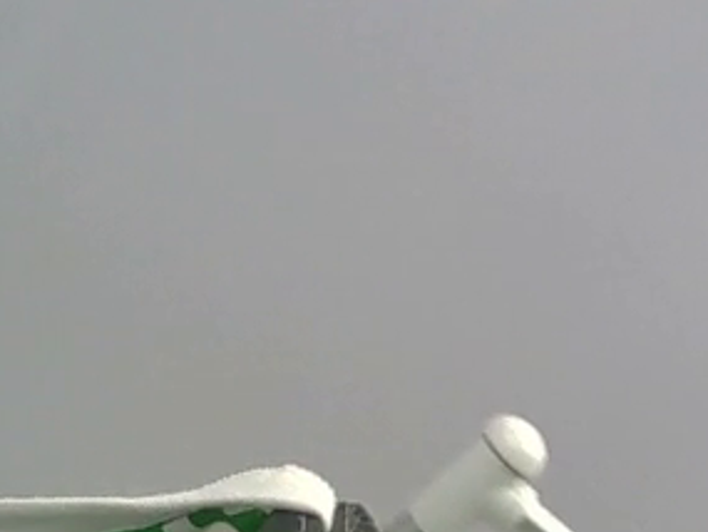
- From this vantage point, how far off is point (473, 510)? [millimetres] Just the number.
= 420
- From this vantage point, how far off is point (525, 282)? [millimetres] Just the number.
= 641
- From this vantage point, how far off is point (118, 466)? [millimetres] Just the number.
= 591
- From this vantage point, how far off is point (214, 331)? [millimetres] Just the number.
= 580
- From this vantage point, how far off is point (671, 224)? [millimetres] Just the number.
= 666
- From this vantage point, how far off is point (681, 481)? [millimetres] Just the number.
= 736
